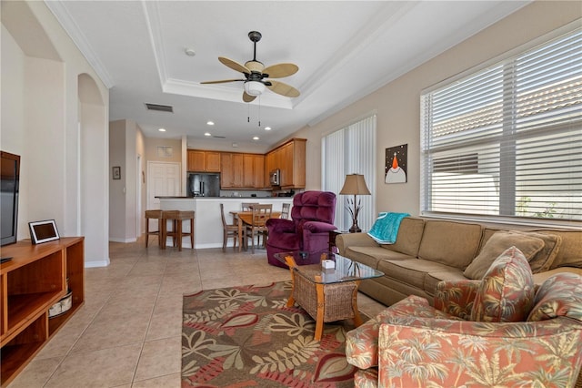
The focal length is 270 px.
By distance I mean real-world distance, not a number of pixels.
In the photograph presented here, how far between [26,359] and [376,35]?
3.93 meters

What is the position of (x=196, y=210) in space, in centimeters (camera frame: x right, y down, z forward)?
(-194, 35, 548)

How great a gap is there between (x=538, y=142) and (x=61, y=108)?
4419 mm

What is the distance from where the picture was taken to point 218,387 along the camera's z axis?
4.98 ft

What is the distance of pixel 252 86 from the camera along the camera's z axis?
301 centimetres

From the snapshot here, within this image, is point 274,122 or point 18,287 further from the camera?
point 274,122

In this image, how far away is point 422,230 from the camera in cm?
290

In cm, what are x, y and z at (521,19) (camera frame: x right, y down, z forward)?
(197, -149, 226)

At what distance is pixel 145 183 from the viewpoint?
7387 millimetres

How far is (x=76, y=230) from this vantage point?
2.93 m

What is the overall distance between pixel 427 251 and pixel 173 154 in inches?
289

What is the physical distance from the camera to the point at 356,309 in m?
2.17

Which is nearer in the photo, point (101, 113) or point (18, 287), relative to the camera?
point (18, 287)

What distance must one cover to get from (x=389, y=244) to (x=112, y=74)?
4.30 metres

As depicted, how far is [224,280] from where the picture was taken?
3.43 m

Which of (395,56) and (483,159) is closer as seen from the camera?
(483,159)

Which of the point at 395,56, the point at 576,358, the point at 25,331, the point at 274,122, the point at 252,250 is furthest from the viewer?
the point at 274,122

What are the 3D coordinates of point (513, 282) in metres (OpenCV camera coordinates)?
(0.87, 0.35, 1.03)

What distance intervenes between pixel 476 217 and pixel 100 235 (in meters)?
4.95

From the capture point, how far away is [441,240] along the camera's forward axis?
2.62 m

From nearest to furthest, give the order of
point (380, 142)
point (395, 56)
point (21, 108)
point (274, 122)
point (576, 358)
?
point (576, 358), point (21, 108), point (395, 56), point (380, 142), point (274, 122)

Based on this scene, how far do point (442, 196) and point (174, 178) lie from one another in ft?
23.3

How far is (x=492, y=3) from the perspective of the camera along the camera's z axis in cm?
229
